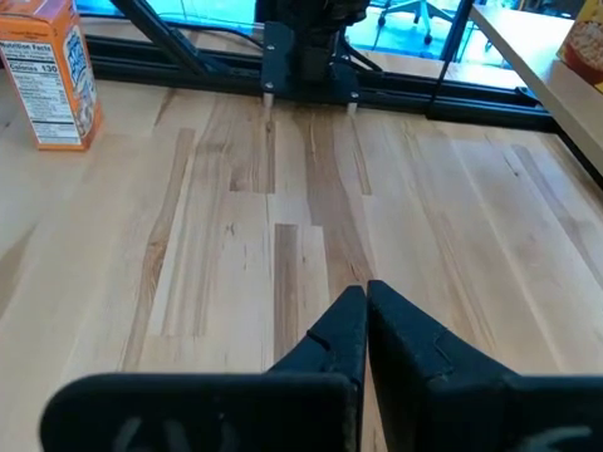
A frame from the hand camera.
Along the camera's viewing axis, the spot at (87,175) is 15.4 in out.
The spot at (251,139) has a depth from the camera of 18.1 in.
As for the spot at (565,219) and the spot at (602,343), the farther away is the spot at (565,219).
The spot at (49,138) is at a depth of 15.6 in.
The spot at (582,217) lies at roughly 17.2 in from the camera.
